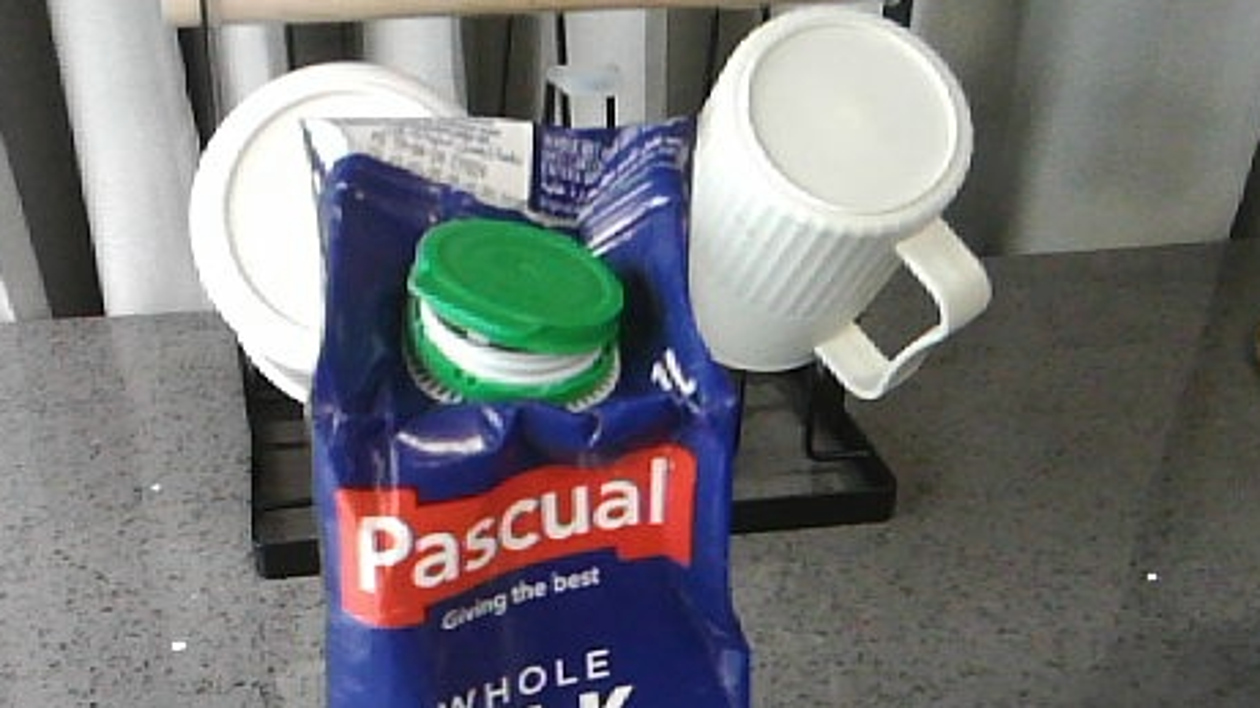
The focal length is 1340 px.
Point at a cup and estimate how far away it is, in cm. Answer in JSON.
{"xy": [837, 135], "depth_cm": 37.9}
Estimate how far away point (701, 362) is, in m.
0.179
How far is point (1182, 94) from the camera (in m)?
0.634
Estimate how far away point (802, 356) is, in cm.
45.0
